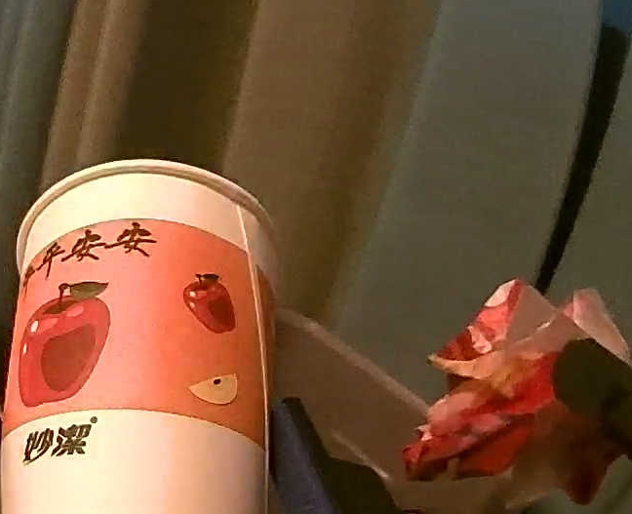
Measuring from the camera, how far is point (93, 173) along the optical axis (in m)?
0.127

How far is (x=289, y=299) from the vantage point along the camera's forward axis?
457mm

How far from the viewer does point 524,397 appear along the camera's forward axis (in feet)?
0.504

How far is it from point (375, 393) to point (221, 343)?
314 millimetres

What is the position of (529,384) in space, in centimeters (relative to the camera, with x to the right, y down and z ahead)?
(6.0, 3.3, 15.4)

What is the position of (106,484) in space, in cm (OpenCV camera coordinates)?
(-3.2, 3.7, 8.7)

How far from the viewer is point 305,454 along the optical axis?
10.2 cm

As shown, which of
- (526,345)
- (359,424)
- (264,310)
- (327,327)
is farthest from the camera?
(327,327)

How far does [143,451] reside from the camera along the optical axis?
9.2cm

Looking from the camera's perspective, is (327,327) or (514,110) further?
(327,327)

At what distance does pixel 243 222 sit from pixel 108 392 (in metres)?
0.054

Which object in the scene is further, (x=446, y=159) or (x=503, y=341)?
(x=446, y=159)

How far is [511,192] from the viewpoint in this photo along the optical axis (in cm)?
35.1

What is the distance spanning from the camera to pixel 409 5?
1.259 feet

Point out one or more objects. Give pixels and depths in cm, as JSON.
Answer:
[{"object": "white paper cup", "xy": [145, 380], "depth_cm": 9.9}, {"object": "bin", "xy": [350, 371], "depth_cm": 42.0}]

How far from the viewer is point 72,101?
0.475 m

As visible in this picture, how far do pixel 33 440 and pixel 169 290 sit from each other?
0.038 metres

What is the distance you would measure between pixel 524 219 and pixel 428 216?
2.64 inches
